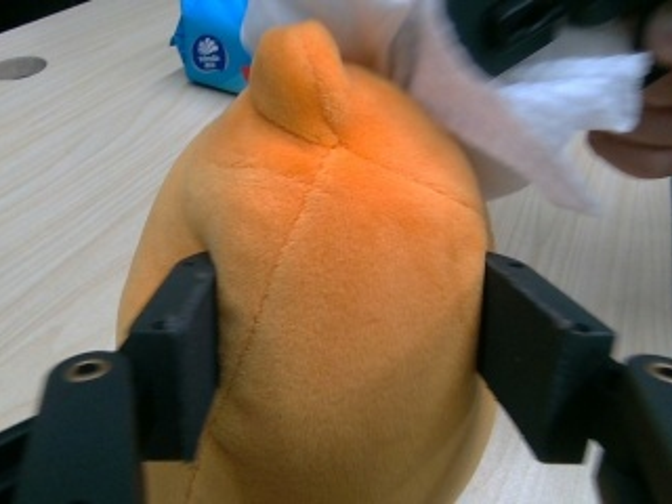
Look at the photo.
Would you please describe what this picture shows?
A soft orange plush object sits between two black gripper fingers over a light table, with white tissue-like material, part of another dark gripper or tool, and a blue package behind it.
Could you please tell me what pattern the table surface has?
The table surface has a light wood-grain pattern.
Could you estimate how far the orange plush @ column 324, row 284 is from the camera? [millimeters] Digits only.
83
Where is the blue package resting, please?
The blue package is resting on the table, behind the orange plush object.
